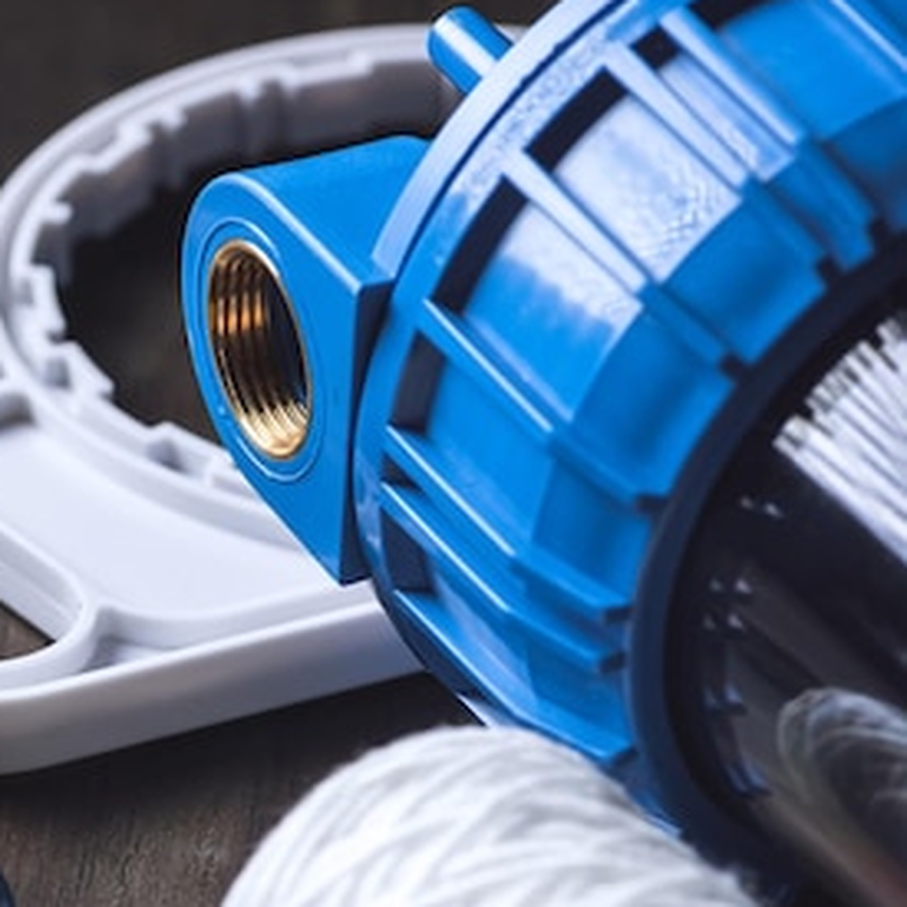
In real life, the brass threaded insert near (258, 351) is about 2.8cm long.
